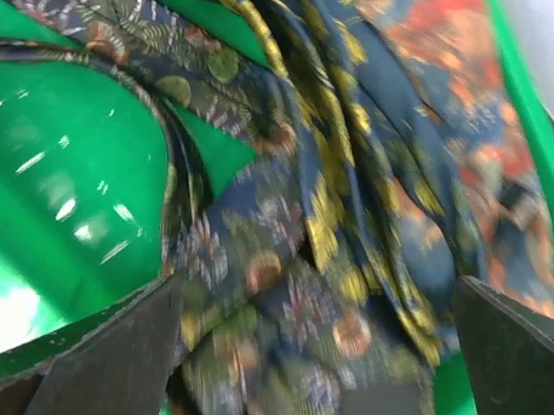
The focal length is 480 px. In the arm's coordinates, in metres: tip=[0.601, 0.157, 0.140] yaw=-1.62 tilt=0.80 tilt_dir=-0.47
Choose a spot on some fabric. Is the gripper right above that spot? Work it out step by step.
Fabric: at (390, 186)
Going straight down, the gripper lands at: (251, 239)
Offset right in the image ≈ 0.071 m
Offset up in the image ≈ 0.023 m
Image right, in the arm's axes = (cos(yaw), sin(yaw)) = (cos(-1.62), sin(-1.62)) = (-0.049, -0.999)
Image up, in the arm's axes = (-sin(yaw), cos(yaw)) = (0.999, -0.049)
Move = offset right × image right + offset up × image up = 0.071 × (-0.049, -0.999) + 0.023 × (0.999, -0.049) = (0.019, -0.072) m
Goal = tip + move = (0.601, 0.157) + (0.019, -0.072) = (0.620, 0.085) m
Distance to move = √(0.019² + (-0.072)²) = 0.074 m
Lined up (within 0.02 m)? 0.074 ≥ 0.02, so no
